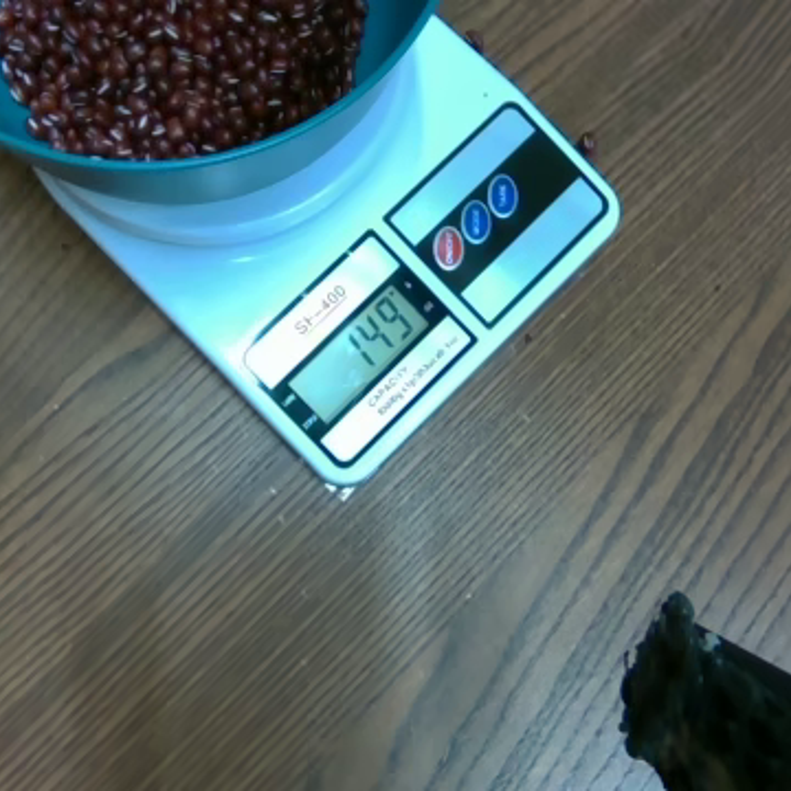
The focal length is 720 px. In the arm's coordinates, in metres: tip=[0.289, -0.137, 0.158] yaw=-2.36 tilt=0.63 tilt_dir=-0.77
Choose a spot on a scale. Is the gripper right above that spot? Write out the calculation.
Scale: pixel (348, 282)
Where the gripper would land: (313, 570)
Offset right in the image: about 0.011 m
Offset up in the image: about 0.102 m
Image right, in the arm's axes = (cos(yaw), sin(yaw)) = (cos(-2.36), sin(-2.36)) = (-0.710, -0.704)
Image up, in the arm's axes = (-sin(yaw), cos(yaw)) = (0.704, -0.710)
Move = offset right * image right + offset up * image up = 0.011 * (-0.710, -0.704) + 0.102 * (0.704, -0.710) = (0.064, -0.080) m
New position = tip + move = (0.289, -0.137) + (0.064, -0.080) = (0.353, -0.217) m
Distance to move = sqrt(0.064^2 + (-0.080)^2) = 0.102 m
Lined up (within 0.02 m)? 0.102 >= 0.02, so no
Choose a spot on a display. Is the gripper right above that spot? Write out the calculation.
Display: pixel (374, 339)
Where the gripper would land: (313, 570)
Offset right in the image: about 0.020 m
Offset up in the image: about 0.081 m
Image right, in the arm's axes = (cos(yaw), sin(yaw)) = (cos(-2.36), sin(-2.36)) = (-0.710, -0.704)
Image up, in the arm's axes = (-sin(yaw), cos(yaw)) = (0.704, -0.710)
Move = offset right * image right + offset up * image up = 0.020 * (-0.710, -0.704) + 0.081 * (0.704, -0.710) = (0.043, -0.072) m
New position = tip + move = (0.289, -0.137) + (0.043, -0.072) = (0.332, -0.209) m
Distance to move = sqrt(0.043^2 + (-0.072)^2) = 0.084 m
Lined up (within 0.02 m)? 0.084 >= 0.02, so no
